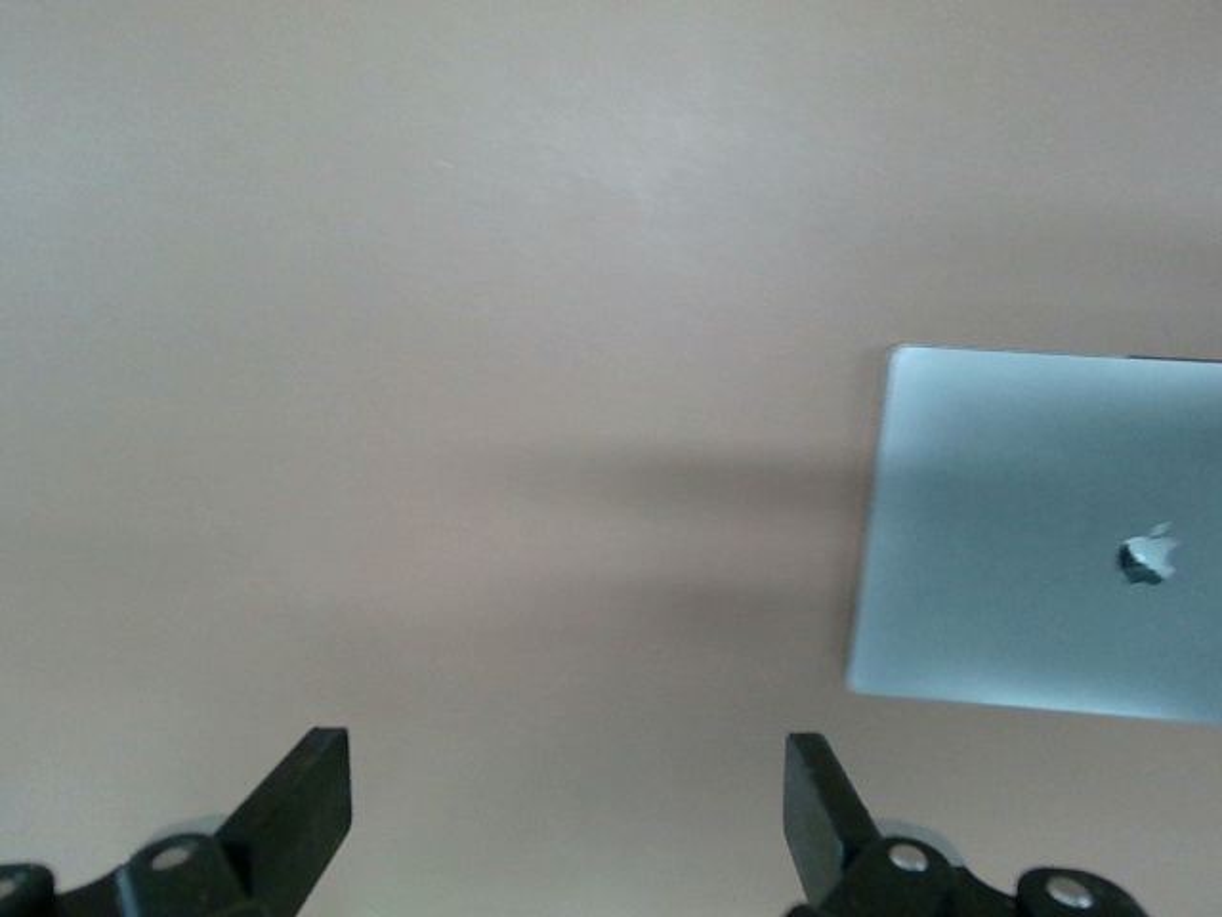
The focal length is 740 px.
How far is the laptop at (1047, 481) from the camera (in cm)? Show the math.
Physical size ≈ 20.8 cm
Edge pixels: (1033, 707), (1056, 355)
Size in the image = √((1056 − 1033)² + (707 − 355)²) = 353 px
Depth = focal length × physical size / size in the image = 740 × 20.8 / 353 = 43.6 cm
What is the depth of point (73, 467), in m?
0.468
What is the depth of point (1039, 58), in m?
0.366
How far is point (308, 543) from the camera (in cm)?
46.4
